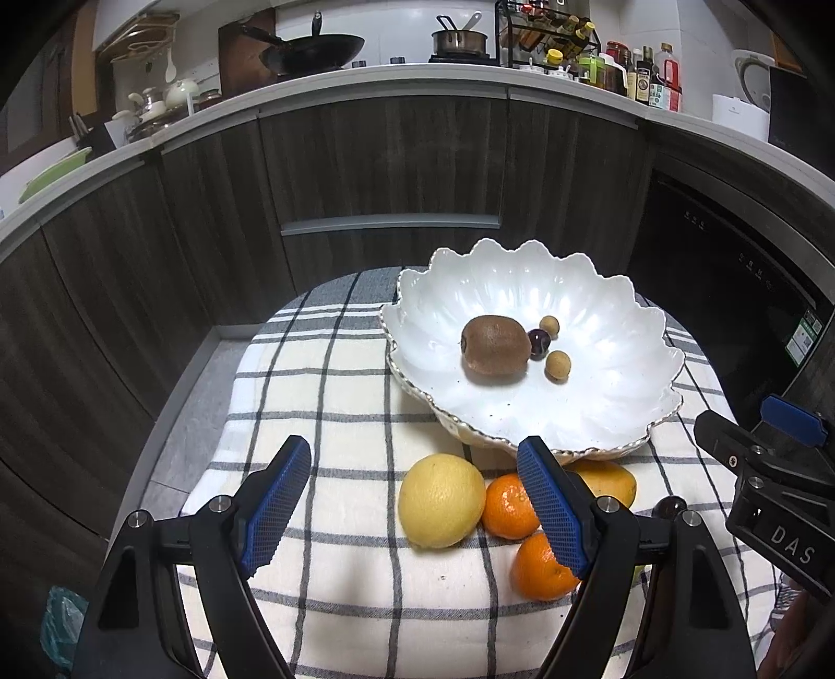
Quick one: is the kiwi seen at (494, 342) under 0.03 m wide? Write 1 for yes and 0 for no. 0
Is the dark cherry seen at (540, 340) nearer the camera than the cloth seen at (349, 602), or is it the reverse? cloth
